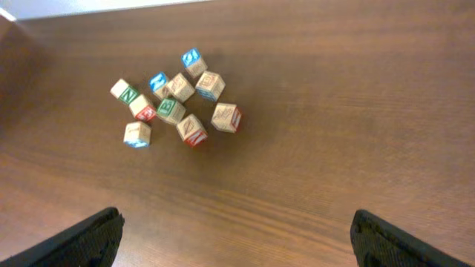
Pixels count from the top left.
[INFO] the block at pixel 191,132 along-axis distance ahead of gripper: 0.248 metres
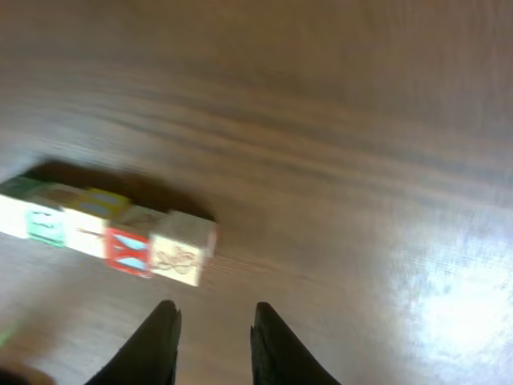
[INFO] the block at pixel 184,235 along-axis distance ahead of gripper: 0.099 metres
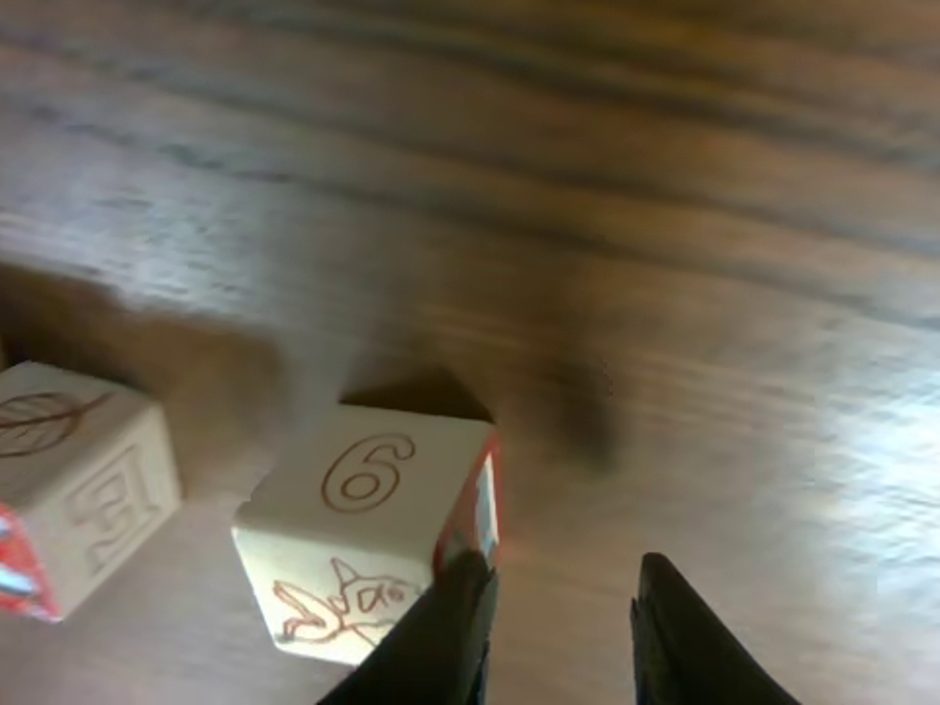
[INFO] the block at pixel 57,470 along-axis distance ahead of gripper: 0.014 metres
